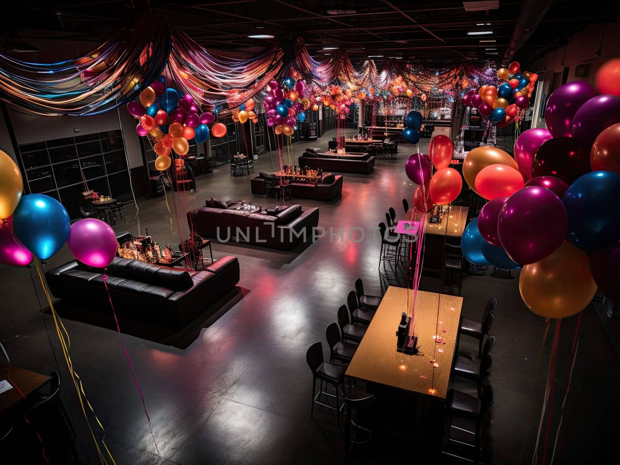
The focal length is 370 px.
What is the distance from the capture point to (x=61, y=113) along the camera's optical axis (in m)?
3.18

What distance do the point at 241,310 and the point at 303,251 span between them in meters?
2.51

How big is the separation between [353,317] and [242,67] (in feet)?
12.7

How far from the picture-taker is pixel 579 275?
205 centimetres

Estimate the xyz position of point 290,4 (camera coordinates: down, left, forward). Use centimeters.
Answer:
(-266, 22, 437)

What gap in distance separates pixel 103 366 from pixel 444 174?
15.5ft

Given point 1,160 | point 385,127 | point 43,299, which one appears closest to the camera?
point 1,160

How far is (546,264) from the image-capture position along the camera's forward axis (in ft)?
6.95

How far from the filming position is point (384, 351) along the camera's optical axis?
3.86 m

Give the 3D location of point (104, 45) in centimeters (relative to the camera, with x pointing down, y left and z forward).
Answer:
(-171, 188, 345)

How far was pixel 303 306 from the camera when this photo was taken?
608 centimetres

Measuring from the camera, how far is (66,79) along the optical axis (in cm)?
336

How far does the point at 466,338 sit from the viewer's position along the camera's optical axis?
530 cm

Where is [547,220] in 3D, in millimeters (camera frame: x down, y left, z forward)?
(-57, -1159, 1801)

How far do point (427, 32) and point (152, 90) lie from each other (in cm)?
599

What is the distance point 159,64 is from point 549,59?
1309 centimetres

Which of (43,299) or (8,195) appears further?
(43,299)

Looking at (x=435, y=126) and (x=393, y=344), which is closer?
(x=393, y=344)

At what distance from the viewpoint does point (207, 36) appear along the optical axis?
7.24 meters

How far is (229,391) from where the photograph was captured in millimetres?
4390

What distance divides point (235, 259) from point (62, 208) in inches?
148

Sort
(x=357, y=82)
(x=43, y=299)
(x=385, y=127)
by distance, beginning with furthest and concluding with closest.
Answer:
(x=385, y=127) > (x=357, y=82) > (x=43, y=299)

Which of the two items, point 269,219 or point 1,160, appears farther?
point 269,219
